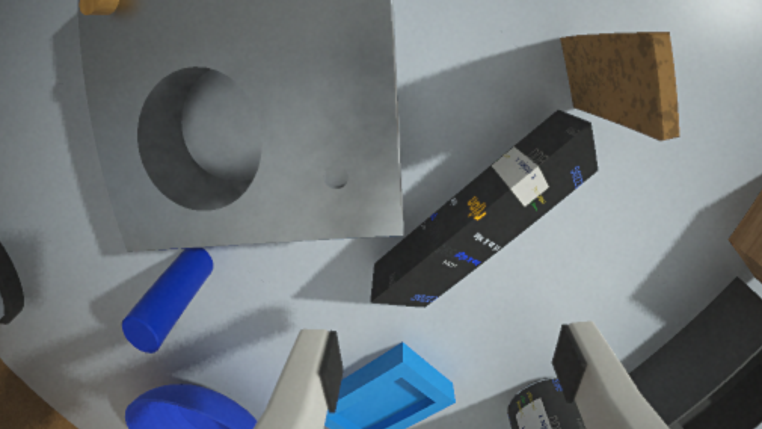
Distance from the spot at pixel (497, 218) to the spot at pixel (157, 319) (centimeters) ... 14.8
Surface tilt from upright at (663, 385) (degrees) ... 0
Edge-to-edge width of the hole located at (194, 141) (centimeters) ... 5.3
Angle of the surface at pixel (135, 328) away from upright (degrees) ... 89
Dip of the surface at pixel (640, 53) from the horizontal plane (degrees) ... 90
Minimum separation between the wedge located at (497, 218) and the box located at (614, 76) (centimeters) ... 0.6
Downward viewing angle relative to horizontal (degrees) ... 67
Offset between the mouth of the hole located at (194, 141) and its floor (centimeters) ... 3.5
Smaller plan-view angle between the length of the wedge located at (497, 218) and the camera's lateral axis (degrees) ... 45
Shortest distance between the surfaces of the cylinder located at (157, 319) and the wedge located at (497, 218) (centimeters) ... 8.8
